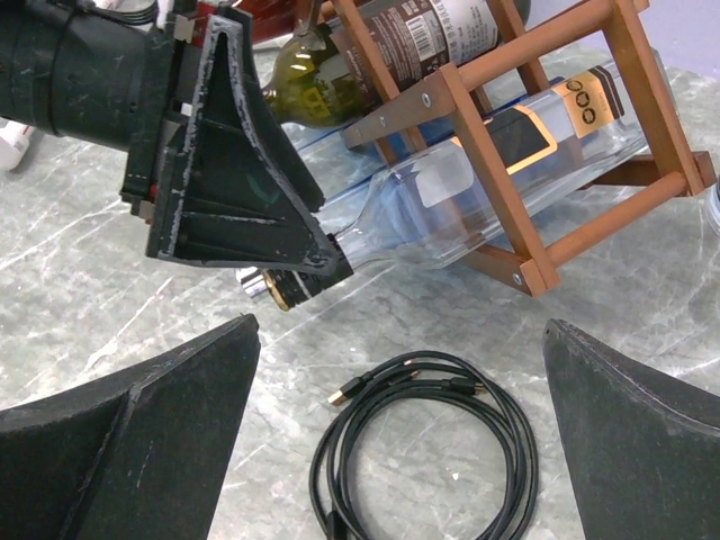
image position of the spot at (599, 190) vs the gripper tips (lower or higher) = higher
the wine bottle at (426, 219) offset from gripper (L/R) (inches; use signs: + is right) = 0.4
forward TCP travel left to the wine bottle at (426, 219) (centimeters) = 11.9
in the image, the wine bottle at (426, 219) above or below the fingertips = above
